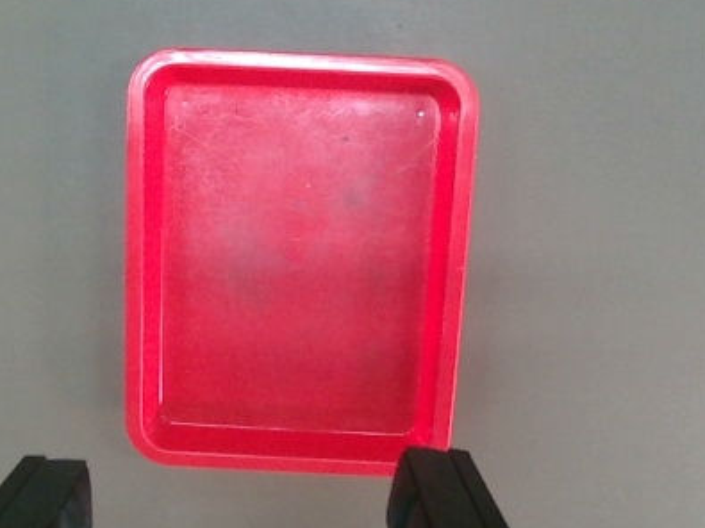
Give me the depth of pixel (557, 140). Tell me briefly. Depth: 564 millimetres.
Looking at this photo, what's the depth of pixel (43, 209)? Tell me briefly. Somewhere near 546 millimetres.
What depth would a depth sensor at the camera report for pixel (441, 61)? Tell me briefly. 527 millimetres or so.
Pixel (263, 512) — depth? Answer in a sentence. It's roughly 604 millimetres from the lens.
